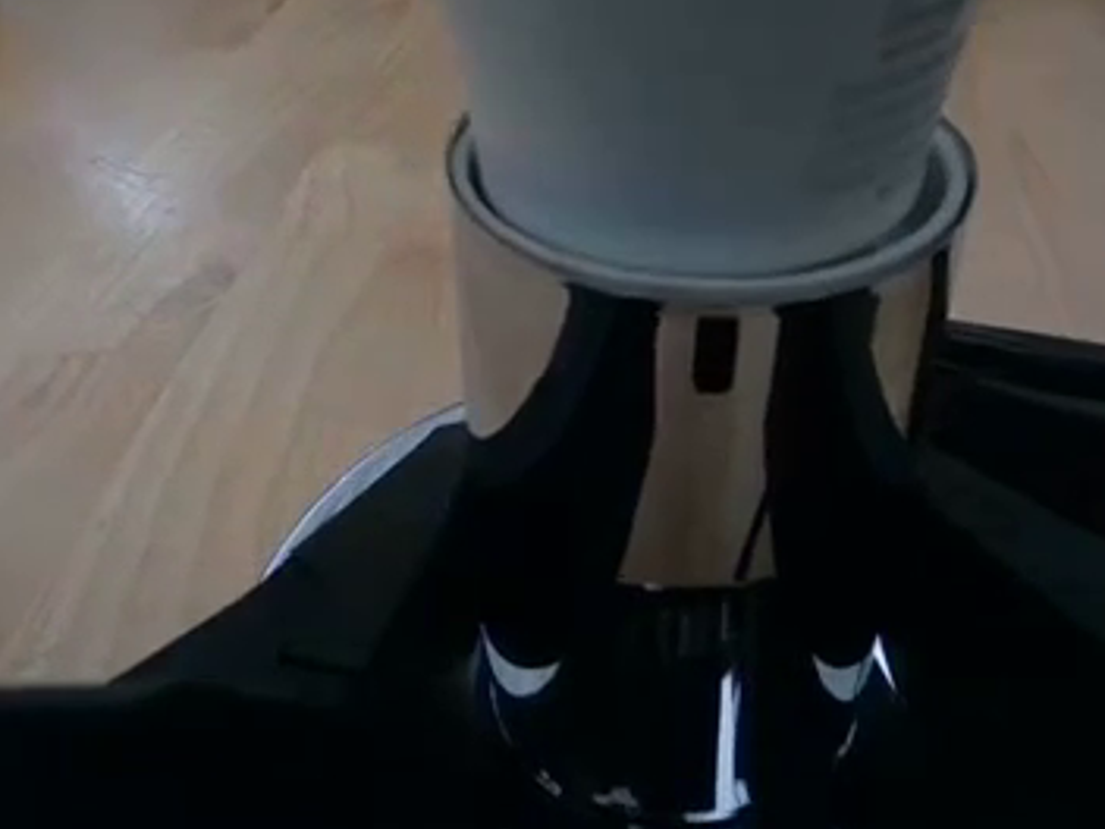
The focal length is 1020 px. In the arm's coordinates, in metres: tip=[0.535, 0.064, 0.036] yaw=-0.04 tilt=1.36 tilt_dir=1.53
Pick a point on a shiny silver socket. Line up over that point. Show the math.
Shiny silver socket: at (701, 397)
Where the gripper would land: (665, 703)
Gap right in the picture ≈ -0.001 m
Gap up in the picture ≈ -0.023 m (measured in the arm's xy plane; from this camera angle, the point appears above the landing spot)
Picture right, in the arm's axes = (cos(yaw), sin(yaw)) = (cos(-0.04), sin(-0.04)) = (0.999, -0.040)
Picture up, in the arm's axes = (-sin(yaw), cos(yaw)) = (0.040, 0.999)
Move = gap right · picture right + gap up · picture up = -0.001 · (0.999, -0.040) + (-0.023) · (0.040, 0.999) = (-0.002, -0.023) m
Target = tip + move = (0.535, 0.064) + (-0.002, -0.023) = (0.533, 0.041) m
Distance to move = √((-0.002)² + (-0.023)²) = 0.023 m
Lined up already (within 0.02 m)? 0.023 ≥ 0.02, so no
